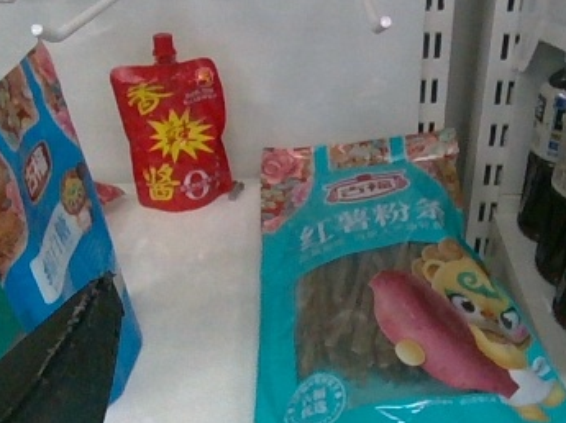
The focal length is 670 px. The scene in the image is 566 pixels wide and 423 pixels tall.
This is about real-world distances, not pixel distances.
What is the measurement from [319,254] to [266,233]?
7.3 centimetres

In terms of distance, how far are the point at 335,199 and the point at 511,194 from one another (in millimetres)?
237

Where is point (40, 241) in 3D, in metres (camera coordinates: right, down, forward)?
(-0.139, 0.017, 0.390)

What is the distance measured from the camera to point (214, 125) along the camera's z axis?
63.0 centimetres

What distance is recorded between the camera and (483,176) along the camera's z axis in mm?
712

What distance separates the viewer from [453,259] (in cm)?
50.3

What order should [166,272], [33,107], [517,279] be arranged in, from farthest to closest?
[517,279]
[166,272]
[33,107]

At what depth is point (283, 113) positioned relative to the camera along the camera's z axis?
26.27 inches

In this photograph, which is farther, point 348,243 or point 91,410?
point 348,243

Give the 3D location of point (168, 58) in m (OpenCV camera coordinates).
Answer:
(-0.102, -0.137, 0.583)

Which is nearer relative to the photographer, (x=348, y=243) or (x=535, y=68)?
(x=348, y=243)

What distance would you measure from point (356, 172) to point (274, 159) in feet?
0.30

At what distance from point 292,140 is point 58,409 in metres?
0.61

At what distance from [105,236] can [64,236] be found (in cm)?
5.6

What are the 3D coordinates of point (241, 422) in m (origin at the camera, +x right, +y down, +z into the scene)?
(-0.027, 0.138, 0.448)

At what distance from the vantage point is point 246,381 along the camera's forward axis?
47.6cm

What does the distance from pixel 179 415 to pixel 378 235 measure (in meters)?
0.20

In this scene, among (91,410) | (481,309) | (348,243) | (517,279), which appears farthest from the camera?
(517,279)

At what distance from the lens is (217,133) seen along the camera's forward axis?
63.5cm

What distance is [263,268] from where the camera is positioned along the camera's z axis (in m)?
0.55

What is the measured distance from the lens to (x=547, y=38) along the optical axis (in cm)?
53.6

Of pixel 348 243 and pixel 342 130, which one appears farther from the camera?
pixel 342 130

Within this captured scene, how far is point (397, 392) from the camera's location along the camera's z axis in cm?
40.9
